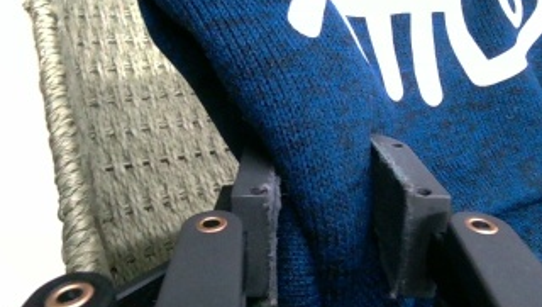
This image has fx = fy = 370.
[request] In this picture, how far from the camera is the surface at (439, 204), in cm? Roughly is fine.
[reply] about 7 cm
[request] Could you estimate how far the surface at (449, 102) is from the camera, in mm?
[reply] about 128 mm
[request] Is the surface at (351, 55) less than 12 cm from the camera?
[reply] yes
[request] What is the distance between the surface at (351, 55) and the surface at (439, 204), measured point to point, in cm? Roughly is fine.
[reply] about 5 cm
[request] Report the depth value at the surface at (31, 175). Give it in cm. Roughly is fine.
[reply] about 22 cm
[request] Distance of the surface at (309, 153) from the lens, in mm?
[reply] about 85 mm
